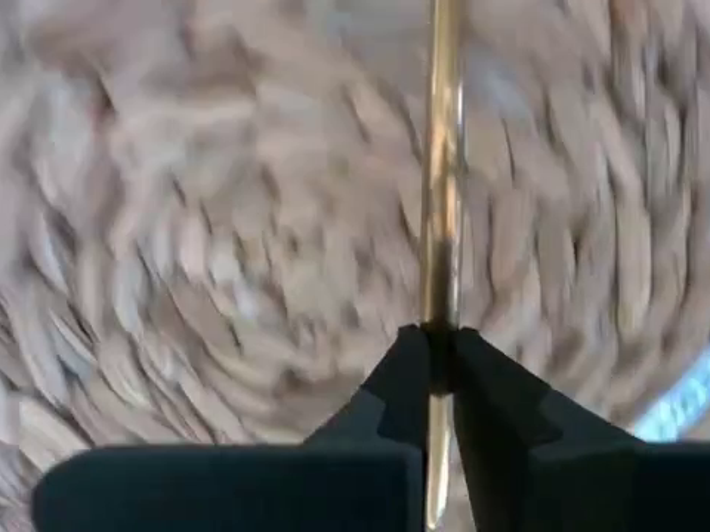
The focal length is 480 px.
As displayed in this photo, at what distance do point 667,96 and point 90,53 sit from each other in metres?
0.136

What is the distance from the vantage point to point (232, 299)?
0.131 metres

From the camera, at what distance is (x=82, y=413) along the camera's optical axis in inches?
5.71

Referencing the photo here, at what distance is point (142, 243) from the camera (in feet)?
0.420

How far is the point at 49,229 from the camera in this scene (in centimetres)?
12.8

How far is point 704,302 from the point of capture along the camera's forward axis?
12.4 centimetres

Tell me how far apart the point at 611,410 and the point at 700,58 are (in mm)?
97

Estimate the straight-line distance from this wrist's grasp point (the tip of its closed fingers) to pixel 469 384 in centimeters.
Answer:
3.0

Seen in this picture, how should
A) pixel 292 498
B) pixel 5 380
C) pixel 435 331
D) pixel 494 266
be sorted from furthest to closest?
pixel 5 380 > pixel 494 266 > pixel 435 331 > pixel 292 498

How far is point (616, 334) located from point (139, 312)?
0.131 meters

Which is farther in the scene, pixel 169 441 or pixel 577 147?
pixel 169 441

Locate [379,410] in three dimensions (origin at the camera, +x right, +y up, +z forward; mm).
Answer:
(4, -20, 67)

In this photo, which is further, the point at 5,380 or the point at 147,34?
the point at 5,380

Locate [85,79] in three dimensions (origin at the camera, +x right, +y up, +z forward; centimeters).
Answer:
(-6.2, 4.3, 11.6)

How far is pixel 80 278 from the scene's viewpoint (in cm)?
13.2

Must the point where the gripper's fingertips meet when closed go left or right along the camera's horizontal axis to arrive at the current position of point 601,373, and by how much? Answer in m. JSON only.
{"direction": "right", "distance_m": 0.050}

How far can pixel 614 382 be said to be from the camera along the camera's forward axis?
13.2 centimetres

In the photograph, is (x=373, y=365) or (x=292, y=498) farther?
(x=373, y=365)

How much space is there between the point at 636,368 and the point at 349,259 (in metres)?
0.089

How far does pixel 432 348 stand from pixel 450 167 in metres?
0.047

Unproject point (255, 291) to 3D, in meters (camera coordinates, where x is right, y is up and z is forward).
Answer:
(-0.026, -0.007, 0.130)

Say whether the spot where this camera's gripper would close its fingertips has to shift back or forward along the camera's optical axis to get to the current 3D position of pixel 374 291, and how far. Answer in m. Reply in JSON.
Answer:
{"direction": "forward", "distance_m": 0.020}

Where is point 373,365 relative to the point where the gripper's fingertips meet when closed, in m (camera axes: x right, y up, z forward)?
(-0.015, -0.008, 0.026)

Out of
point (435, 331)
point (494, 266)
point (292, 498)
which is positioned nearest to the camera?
point (292, 498)

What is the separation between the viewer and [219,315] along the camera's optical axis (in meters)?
0.133

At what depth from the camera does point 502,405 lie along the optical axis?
0.067 metres

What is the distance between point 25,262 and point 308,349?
0.076 metres
